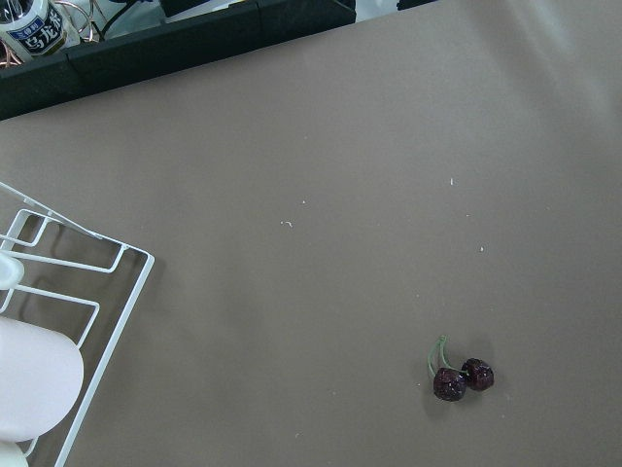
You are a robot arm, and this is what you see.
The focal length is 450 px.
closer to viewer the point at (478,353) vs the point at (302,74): the point at (478,353)
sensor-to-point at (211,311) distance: 16 in
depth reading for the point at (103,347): 15 in
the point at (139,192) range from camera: 17 in
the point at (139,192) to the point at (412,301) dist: 11 in
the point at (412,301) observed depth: 16 in
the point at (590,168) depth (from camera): 18 in
